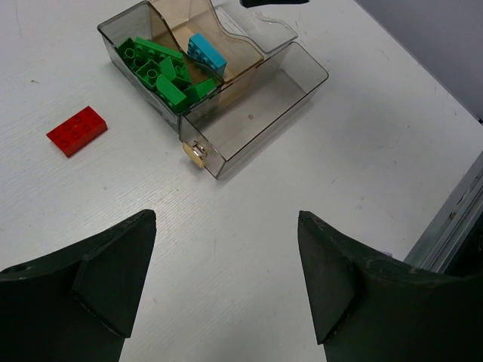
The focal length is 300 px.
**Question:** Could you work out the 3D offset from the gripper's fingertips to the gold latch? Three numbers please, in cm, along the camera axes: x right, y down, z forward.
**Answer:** (-4.5, -5.7, 21.8)

